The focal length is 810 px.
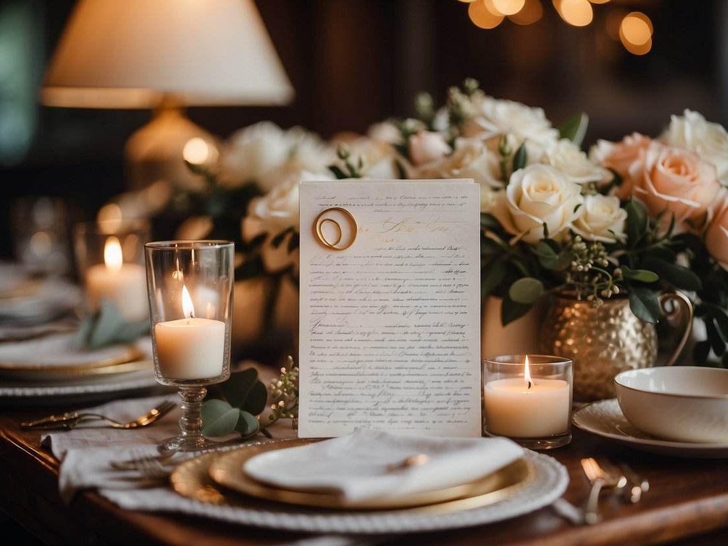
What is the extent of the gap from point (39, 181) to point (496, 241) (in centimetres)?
419

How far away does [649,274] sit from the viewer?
0.92 metres

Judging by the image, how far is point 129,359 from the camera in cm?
118

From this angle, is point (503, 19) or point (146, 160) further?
point (503, 19)

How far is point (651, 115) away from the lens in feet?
12.9

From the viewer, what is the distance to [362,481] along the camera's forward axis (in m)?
0.62

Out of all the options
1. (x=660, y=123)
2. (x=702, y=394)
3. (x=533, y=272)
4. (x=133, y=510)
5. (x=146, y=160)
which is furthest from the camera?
(x=660, y=123)

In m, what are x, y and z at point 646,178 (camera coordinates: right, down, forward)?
(0.35, -0.12, 1.01)

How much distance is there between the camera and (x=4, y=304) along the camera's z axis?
175cm

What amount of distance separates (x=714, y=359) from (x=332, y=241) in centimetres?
58

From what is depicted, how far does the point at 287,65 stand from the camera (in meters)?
5.41

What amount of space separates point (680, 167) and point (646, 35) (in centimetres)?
316

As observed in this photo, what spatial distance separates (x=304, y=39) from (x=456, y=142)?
459 centimetres

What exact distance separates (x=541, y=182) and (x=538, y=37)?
12.0 ft

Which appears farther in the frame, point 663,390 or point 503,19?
point 503,19

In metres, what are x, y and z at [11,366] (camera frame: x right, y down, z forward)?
(-0.48, 0.13, 1.12)

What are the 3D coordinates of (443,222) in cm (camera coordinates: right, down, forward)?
(9, -5, 87)

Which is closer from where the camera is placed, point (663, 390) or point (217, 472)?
point (217, 472)

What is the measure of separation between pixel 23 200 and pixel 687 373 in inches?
161

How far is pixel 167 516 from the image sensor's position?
659 mm

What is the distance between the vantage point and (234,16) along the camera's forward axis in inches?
56.9

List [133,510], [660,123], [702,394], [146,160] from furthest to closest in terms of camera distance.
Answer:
1. [660,123]
2. [146,160]
3. [702,394]
4. [133,510]

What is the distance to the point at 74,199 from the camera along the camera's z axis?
15.5 feet
